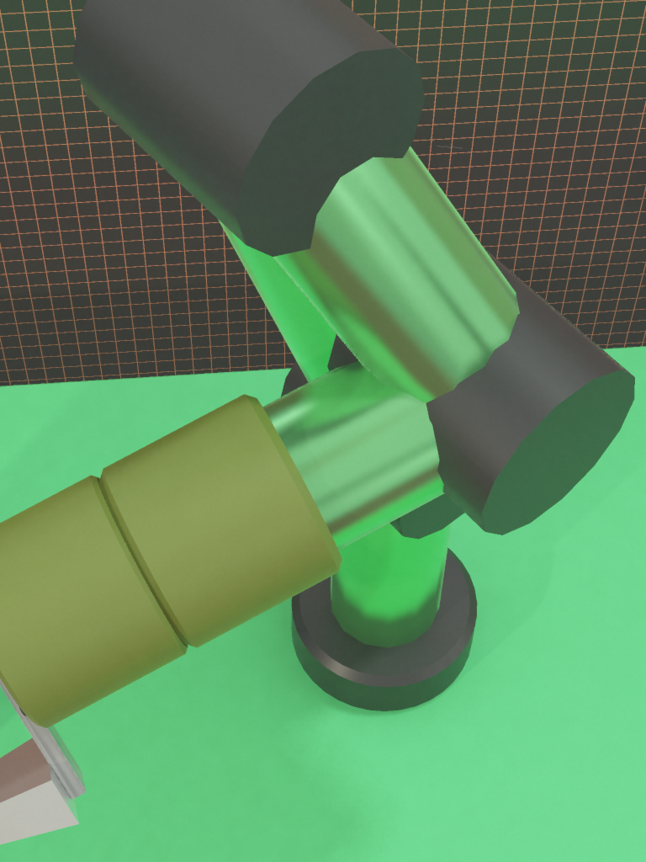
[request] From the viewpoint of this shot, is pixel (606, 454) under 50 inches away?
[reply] Yes
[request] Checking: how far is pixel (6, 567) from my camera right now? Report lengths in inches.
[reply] ~22.1 inches
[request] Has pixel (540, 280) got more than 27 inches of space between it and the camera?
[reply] Yes
